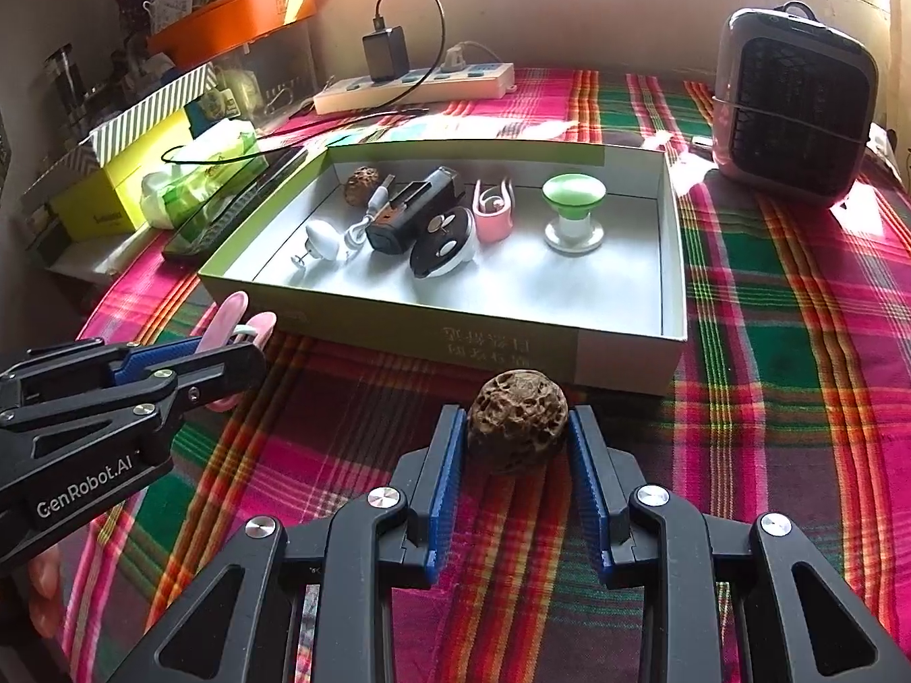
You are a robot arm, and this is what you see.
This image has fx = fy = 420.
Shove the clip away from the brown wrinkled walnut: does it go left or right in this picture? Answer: left
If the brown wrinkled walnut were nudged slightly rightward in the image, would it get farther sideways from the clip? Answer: yes
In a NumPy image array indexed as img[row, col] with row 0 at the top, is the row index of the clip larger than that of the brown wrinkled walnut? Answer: no
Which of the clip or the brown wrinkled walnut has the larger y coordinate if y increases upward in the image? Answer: the clip
